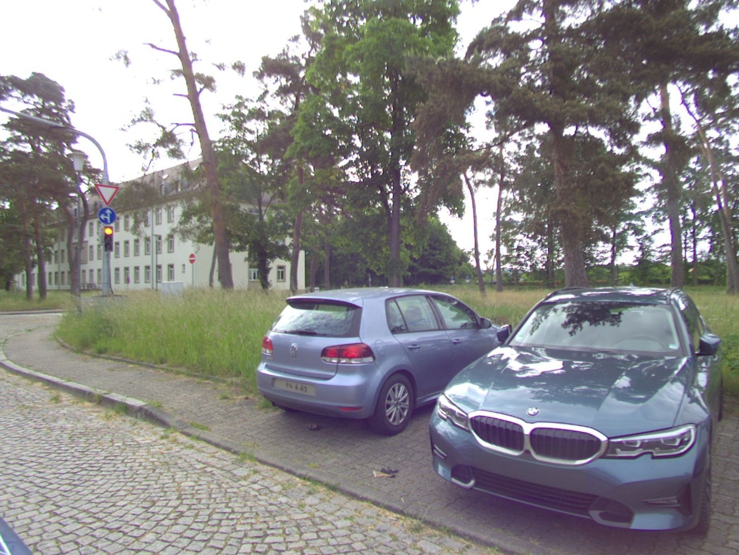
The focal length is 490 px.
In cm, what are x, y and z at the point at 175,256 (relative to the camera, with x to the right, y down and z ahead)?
(-2299, -246, 5850)

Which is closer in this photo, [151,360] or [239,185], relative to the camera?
[151,360]

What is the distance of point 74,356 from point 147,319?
2059 mm

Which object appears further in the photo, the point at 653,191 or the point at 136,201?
the point at 136,201

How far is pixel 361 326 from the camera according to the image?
4.92 m

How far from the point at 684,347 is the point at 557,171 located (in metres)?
10.7

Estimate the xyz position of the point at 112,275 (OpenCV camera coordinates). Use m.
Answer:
(-36.22, -0.33, 69.66)

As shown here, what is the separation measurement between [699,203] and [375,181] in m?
39.0

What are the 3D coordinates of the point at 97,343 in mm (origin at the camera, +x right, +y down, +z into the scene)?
(-5973, 1399, 10858)

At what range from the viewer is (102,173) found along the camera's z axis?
118 feet

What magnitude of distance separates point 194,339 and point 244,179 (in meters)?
24.8

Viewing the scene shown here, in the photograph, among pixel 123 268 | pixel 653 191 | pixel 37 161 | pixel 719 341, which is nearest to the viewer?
pixel 719 341

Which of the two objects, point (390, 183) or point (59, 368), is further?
point (390, 183)

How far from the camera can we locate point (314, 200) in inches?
979

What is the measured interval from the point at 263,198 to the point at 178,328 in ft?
78.7

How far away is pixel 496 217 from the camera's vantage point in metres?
52.9

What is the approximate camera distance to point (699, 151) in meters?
10.7

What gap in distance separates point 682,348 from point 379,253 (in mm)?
22187

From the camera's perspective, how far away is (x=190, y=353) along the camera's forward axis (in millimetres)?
8027

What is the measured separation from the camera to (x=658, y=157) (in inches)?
410

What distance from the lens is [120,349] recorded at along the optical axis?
32.6 ft

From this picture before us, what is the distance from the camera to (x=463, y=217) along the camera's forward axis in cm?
2291

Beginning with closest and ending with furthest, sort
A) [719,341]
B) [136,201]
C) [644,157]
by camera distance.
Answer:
[719,341]
[644,157]
[136,201]
